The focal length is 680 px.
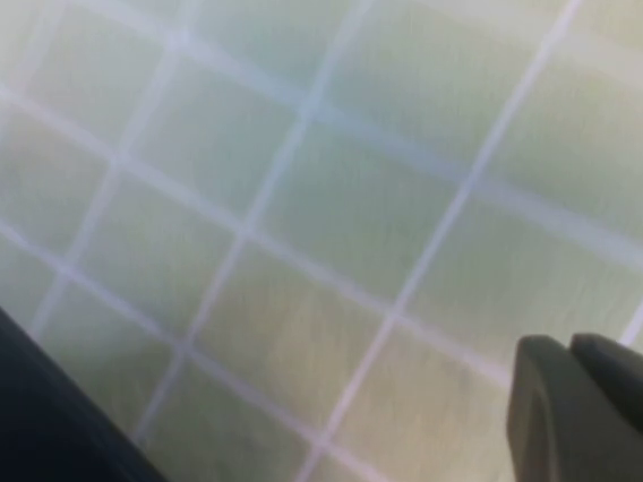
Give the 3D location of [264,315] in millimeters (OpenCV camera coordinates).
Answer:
(-17, 22, 203)

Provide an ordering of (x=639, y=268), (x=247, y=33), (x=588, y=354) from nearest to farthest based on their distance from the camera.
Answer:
(x=588, y=354), (x=639, y=268), (x=247, y=33)

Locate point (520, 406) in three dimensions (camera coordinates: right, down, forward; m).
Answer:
(0.034, 0.028, 0.118)

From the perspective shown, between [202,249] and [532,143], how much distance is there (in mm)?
101

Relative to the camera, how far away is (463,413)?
0.180 metres

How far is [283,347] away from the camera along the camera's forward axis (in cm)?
20.0

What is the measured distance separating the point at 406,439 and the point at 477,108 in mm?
91

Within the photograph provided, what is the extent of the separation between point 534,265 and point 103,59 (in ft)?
0.501

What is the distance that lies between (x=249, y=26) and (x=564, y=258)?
0.114 m

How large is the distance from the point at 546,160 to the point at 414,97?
0.039 meters

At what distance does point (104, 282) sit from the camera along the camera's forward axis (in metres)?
0.224

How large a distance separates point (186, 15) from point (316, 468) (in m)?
0.145

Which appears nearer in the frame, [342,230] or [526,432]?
[526,432]

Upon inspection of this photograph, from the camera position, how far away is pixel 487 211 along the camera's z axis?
183mm

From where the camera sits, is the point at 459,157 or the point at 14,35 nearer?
the point at 459,157

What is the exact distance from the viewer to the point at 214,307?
20.9cm

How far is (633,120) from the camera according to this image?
174 mm

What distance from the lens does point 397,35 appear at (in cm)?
19.4

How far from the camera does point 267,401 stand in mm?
201

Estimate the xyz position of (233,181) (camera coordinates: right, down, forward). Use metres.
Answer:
(-0.027, -0.018, 0.209)

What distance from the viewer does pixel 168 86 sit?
22.0cm

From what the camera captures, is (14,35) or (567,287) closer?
(567,287)

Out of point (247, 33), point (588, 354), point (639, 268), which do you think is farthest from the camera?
point (247, 33)
